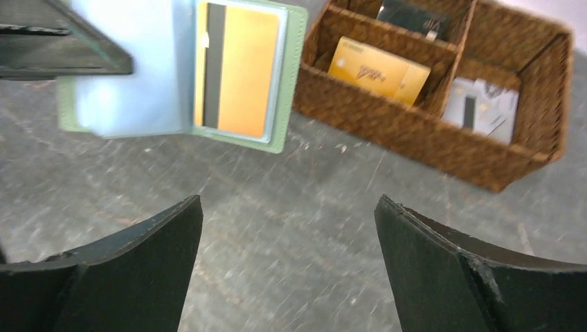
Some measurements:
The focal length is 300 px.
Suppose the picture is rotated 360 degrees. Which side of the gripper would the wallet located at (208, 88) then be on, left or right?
left
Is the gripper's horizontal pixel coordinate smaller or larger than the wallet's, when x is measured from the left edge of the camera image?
larger
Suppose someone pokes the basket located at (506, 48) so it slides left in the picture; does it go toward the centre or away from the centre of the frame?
toward the centre
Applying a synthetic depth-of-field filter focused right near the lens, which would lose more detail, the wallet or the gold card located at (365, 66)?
the gold card
